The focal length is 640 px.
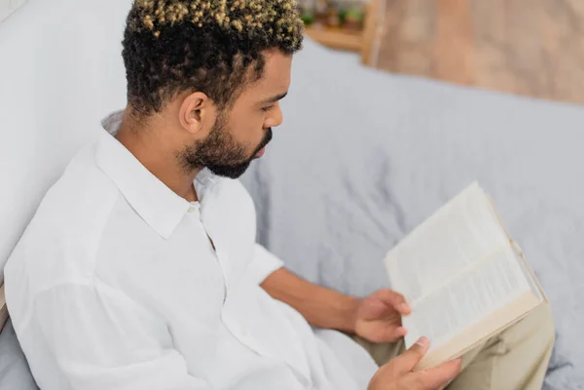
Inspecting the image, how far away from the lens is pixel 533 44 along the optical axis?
2.82 m

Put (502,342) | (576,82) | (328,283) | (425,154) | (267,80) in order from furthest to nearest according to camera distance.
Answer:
(576,82)
(425,154)
(328,283)
(502,342)
(267,80)

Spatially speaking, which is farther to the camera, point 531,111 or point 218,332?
point 531,111

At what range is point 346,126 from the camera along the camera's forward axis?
146 cm

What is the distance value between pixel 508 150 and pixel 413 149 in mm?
219

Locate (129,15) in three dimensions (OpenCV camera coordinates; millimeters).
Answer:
(-187, -207, 735)

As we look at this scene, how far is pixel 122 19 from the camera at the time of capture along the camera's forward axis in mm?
1102

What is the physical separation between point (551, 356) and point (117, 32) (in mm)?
914

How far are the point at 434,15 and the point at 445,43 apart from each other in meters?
0.26

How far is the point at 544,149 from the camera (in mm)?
1460

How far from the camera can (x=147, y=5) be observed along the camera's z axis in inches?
27.7

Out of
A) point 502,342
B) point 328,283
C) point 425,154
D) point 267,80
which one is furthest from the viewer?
point 425,154

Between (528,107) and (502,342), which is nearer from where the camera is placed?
(502,342)

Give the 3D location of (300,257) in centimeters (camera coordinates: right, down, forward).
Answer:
(2, 12, 126)

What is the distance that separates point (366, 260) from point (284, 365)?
0.39 m

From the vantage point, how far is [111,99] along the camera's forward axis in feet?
3.46

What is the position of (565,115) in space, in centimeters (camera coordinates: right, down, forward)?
(67, -19, 155)

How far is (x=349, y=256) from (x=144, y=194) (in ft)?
1.93

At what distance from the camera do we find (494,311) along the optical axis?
0.83m

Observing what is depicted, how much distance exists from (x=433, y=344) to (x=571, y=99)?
194 centimetres

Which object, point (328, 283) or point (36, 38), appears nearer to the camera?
point (36, 38)

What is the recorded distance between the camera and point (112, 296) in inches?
27.5

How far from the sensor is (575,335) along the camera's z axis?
42.9 inches
